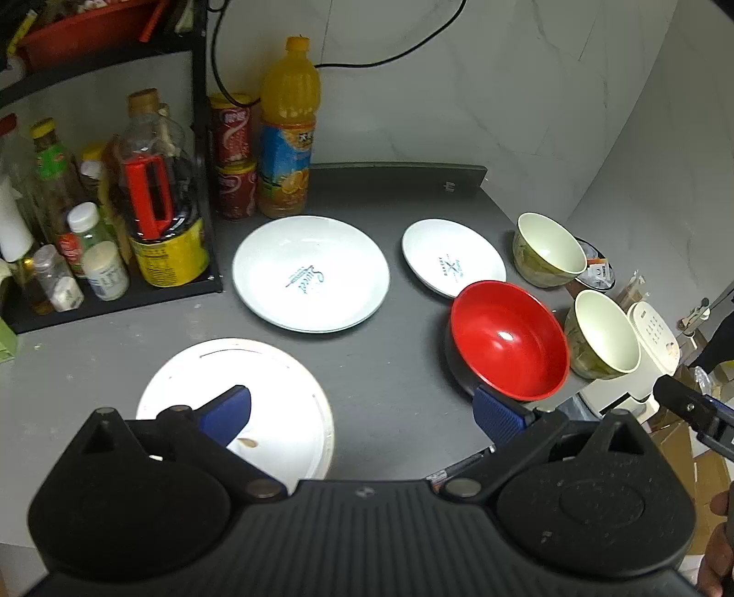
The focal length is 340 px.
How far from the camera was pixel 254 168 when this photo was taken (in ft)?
1.49

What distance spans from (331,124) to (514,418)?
0.54 m

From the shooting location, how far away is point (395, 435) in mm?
353

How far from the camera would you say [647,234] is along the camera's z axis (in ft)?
2.58

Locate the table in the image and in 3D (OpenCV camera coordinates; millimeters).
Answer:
[390, 362], at (32, 67, 409)

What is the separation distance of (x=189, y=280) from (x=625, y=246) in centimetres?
119.4

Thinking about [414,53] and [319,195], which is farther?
[319,195]

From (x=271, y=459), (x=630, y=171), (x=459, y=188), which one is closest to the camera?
(x=271, y=459)

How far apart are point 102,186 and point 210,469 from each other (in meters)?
0.38

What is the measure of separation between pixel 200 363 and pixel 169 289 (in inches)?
4.47

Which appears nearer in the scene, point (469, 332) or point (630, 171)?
point (469, 332)

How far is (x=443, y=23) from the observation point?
401 millimetres

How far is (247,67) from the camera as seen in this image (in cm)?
37.4

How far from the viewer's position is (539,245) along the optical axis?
23.51 inches

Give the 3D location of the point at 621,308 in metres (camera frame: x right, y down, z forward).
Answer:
(0.754, 0.005, 0.794)

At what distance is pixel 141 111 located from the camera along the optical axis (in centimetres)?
23.6

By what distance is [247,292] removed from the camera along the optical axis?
1.298 feet

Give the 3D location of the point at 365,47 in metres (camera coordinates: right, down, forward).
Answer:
(0.002, -0.394, 0.412)
